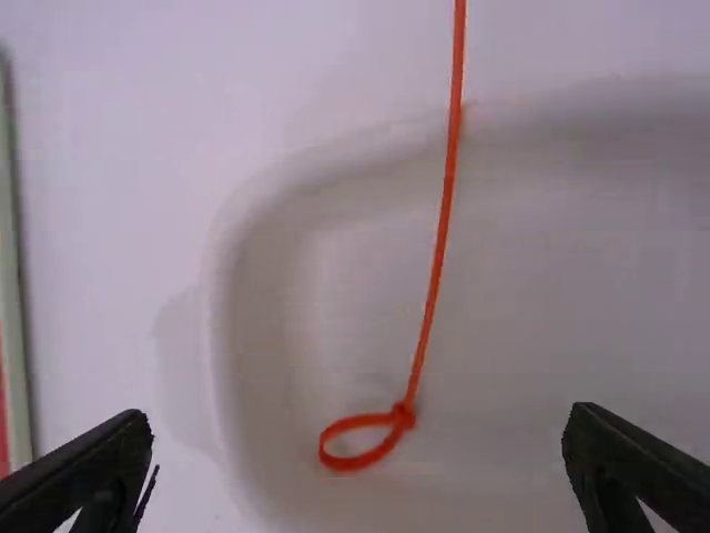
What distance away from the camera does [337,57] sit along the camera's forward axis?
186 mm

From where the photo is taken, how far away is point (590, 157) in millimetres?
141

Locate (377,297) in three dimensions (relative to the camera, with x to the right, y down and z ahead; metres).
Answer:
(0.009, 0.010, 0.179)

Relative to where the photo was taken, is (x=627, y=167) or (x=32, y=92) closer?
(x=627, y=167)

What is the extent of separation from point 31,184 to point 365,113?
0.675 feet

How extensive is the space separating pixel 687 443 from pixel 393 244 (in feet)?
0.393

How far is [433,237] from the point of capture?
17.1 cm

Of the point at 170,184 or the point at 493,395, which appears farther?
the point at 170,184

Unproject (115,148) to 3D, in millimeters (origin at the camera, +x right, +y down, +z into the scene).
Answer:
(-128, -66, 229)

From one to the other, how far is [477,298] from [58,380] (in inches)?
9.31

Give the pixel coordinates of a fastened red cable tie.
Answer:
[435,268]

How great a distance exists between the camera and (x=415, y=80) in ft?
0.575

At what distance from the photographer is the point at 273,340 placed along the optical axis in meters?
0.179

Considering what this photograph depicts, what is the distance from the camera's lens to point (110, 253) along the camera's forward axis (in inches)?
9.11

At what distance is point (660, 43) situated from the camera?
0.480ft

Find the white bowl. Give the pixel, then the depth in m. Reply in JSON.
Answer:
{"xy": [555, 279], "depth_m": 0.156}

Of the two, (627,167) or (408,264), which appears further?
(408,264)

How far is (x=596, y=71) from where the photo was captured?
0.502 ft

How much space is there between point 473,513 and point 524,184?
4.70 inches
